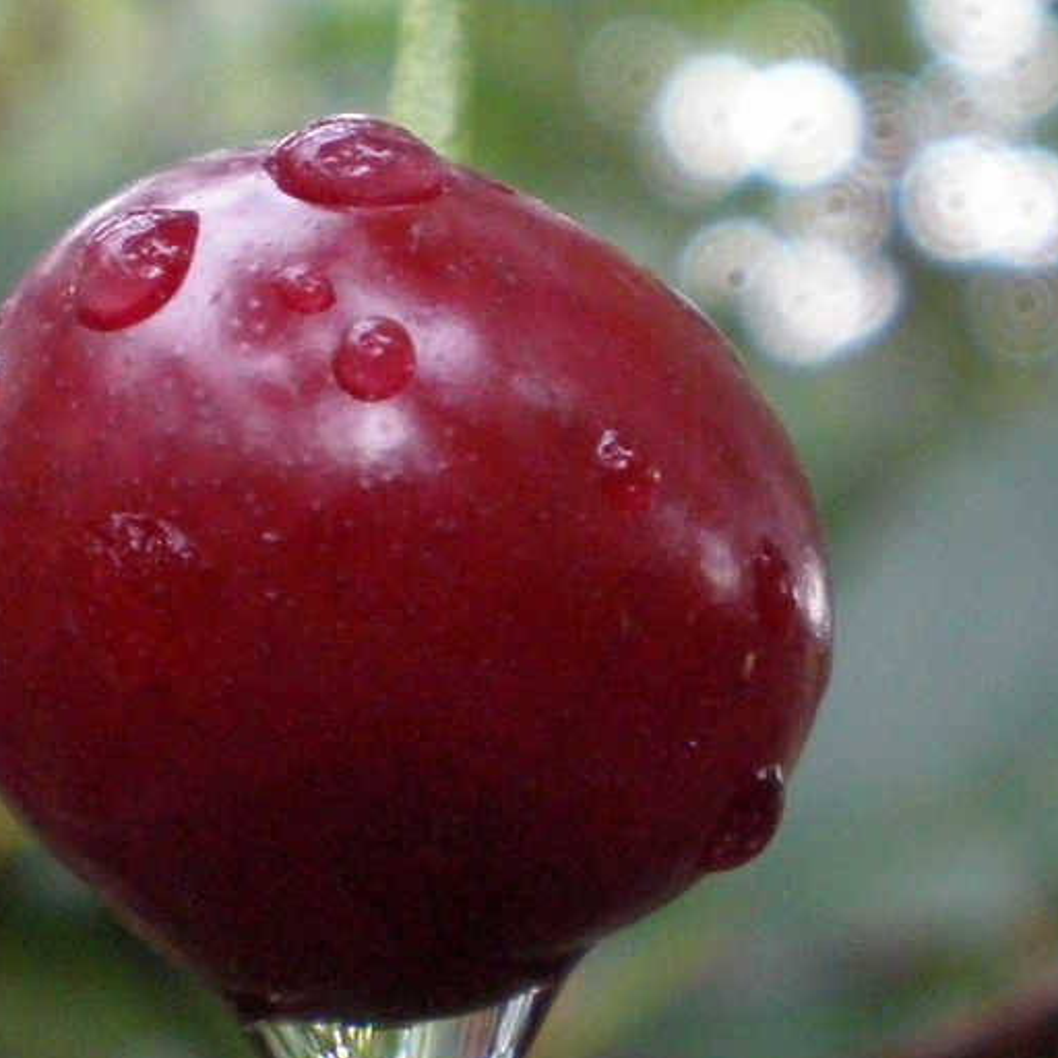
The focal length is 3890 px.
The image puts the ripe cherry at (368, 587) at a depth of 8 cm.
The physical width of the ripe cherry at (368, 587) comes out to 2 cm.
